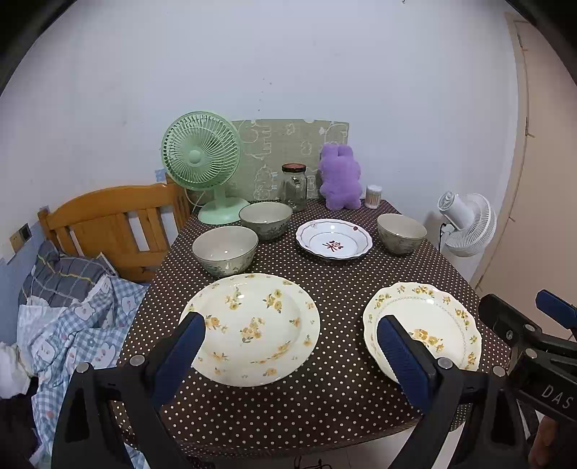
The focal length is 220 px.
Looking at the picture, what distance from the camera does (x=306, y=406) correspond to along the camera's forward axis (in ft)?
0.73

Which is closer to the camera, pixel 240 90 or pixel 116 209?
pixel 240 90

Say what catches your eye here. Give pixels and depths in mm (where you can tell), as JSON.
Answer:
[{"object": "cotton swab tub", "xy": [373, 196], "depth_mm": 692}, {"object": "glass jar", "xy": [294, 187]}, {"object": "red motif", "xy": [333, 246], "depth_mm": 508}, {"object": "brown dotted tablecloth", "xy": [324, 288], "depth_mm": 402}, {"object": "green desk fan", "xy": [202, 162], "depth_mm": 471}, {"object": "purple plush toy", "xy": [340, 176], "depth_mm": 650}]

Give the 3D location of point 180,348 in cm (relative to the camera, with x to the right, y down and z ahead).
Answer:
(-4.6, 4.1, 7.8)

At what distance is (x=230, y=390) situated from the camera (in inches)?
9.31

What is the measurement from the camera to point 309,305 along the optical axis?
1.061ft

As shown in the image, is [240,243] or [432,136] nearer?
[240,243]

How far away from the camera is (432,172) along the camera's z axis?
76.4 cm

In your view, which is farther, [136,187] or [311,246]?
[136,187]

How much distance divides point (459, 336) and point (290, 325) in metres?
0.29

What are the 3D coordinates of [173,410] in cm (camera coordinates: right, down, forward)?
(-14.9, 20.4, 19.9)

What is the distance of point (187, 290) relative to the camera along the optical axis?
38.9 centimetres

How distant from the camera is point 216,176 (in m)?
0.51

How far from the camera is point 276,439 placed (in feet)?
0.61

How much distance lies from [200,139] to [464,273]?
5.223ft

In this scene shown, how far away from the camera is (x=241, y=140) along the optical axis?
64.7 cm

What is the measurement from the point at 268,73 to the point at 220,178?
38.4cm

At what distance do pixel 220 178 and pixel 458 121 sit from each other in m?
0.99
